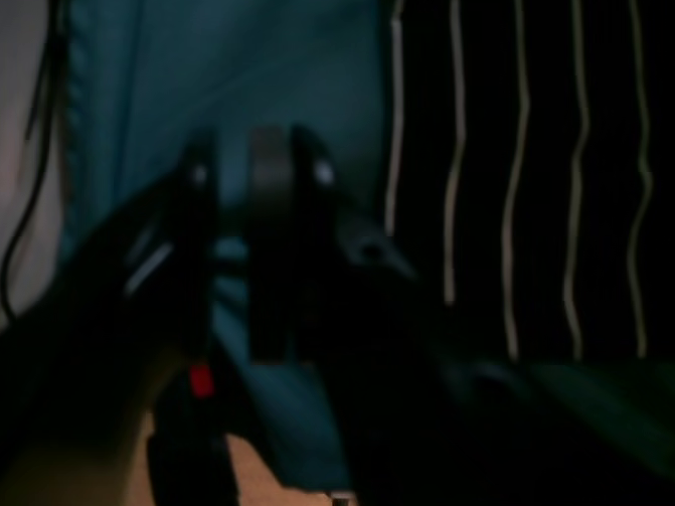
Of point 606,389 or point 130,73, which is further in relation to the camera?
point 606,389

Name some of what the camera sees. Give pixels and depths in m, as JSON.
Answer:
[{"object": "t-shirt", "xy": [605, 101], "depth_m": 0.247}, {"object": "table", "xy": [223, 0], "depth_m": 0.211}]

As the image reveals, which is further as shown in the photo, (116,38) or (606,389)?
(606,389)

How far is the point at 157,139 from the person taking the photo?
205 millimetres

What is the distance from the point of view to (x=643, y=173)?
0.828 ft

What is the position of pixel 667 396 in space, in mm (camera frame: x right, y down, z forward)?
(137, 60, 259)

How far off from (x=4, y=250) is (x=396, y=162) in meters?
0.160

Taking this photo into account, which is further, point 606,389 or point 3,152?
point 606,389

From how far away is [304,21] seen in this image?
0.723 feet

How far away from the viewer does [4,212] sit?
0.195 metres

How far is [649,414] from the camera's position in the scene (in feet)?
0.846

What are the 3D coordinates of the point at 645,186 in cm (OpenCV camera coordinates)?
(12.8, -2.9, 25.3)

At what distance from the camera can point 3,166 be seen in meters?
0.194

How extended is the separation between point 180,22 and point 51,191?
84mm

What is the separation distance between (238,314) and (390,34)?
0.131 meters

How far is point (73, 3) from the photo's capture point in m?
0.189

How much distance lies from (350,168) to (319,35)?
0.186 ft

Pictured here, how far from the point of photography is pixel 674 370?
0.851ft
